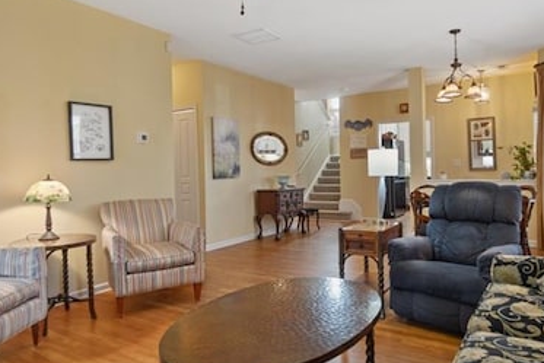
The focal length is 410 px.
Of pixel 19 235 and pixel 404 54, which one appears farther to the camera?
pixel 404 54

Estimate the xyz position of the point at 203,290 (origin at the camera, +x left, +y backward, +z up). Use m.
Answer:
(0.67, -4.06, -1.07)

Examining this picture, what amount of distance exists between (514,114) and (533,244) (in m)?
2.33

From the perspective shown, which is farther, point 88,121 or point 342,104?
point 342,104

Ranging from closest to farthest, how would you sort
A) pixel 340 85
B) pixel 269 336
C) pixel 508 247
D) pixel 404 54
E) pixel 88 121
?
1. pixel 269 336
2. pixel 508 247
3. pixel 88 121
4. pixel 404 54
5. pixel 340 85

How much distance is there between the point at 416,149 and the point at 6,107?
207 inches

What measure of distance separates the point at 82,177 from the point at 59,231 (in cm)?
53

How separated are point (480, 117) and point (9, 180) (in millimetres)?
6974

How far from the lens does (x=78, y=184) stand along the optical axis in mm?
3843

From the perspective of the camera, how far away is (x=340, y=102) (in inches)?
348

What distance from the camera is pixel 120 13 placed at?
4016 mm

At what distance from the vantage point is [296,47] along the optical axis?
5.19 m

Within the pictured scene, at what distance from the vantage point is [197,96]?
5.88 meters

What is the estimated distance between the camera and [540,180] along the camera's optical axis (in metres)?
5.28

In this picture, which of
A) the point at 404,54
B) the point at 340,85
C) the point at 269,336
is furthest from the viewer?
the point at 340,85

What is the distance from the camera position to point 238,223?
21.5 feet

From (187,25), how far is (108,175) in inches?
68.9

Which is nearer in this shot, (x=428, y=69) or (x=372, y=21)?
(x=372, y=21)

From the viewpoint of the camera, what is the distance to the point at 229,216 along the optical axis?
6.37 metres

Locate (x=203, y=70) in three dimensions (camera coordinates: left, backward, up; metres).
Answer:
(0.98, -5.87, 1.58)

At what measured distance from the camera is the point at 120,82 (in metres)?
4.21

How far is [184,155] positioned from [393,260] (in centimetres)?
388

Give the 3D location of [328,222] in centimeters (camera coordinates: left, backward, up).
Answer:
(-115, -843, -82)
